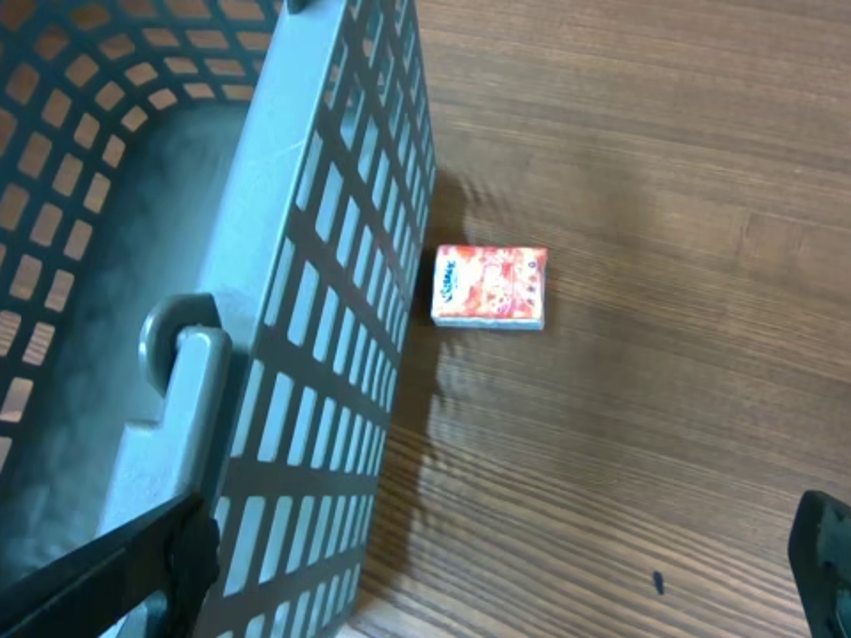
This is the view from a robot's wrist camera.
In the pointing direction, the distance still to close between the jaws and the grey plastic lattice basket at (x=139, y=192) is 340mm.
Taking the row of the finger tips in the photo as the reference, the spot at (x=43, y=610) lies below it.
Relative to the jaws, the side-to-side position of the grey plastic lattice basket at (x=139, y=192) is 265mm left.
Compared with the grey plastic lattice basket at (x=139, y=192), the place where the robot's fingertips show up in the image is lower.
